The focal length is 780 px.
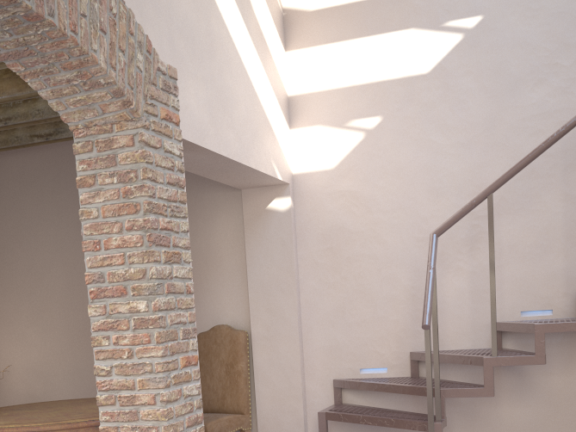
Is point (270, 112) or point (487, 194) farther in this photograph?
point (270, 112)

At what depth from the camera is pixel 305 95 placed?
6147 mm

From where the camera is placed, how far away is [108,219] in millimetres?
3934

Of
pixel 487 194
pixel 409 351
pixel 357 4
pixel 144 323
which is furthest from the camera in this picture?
pixel 357 4

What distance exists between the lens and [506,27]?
5.73 m

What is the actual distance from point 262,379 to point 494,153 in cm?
232

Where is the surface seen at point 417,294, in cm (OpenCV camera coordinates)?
(94, 57, 573)

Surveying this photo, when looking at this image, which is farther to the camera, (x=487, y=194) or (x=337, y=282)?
(x=337, y=282)

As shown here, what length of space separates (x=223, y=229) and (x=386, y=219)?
4.22 ft

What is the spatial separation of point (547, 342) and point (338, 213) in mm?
1766

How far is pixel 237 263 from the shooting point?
6.20m

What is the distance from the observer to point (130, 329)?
3.85 metres

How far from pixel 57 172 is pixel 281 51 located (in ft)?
7.05

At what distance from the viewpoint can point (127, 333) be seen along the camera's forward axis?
3.85 meters

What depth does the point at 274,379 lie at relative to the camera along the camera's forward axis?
592 cm

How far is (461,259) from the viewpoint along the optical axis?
566cm

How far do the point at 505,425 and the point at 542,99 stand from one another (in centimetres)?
222

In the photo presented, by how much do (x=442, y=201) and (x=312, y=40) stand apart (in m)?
1.53

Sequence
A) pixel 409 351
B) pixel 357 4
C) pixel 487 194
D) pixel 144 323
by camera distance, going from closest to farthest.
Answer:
pixel 144 323
pixel 487 194
pixel 409 351
pixel 357 4

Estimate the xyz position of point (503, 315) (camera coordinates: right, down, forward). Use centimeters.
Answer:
(152, 69, 552)

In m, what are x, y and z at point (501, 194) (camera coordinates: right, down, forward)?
(1.47, -0.14, 5.62)

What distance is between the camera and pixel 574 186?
18.0 ft
